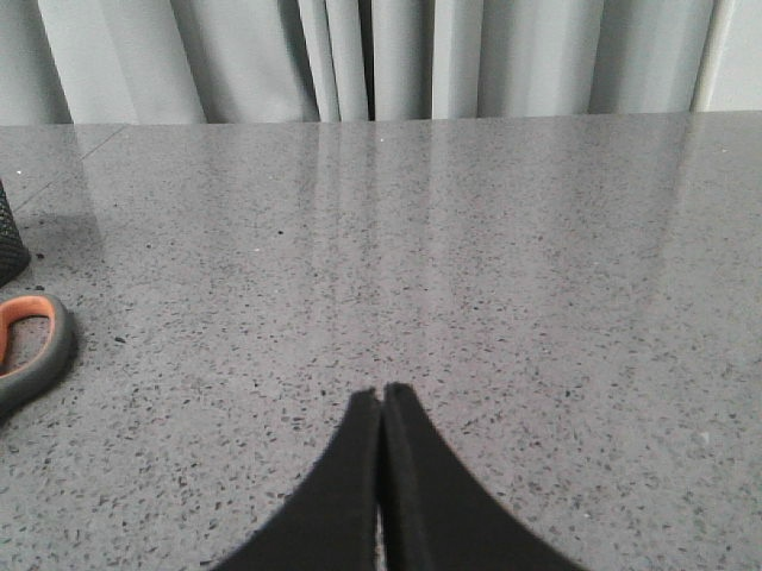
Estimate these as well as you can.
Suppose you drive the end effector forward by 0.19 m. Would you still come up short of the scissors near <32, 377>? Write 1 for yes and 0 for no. 0
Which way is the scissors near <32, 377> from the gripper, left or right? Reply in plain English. I'm going with left.
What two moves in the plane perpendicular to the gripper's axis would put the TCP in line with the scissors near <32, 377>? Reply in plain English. Move 0.135 m left and 0.046 m down.
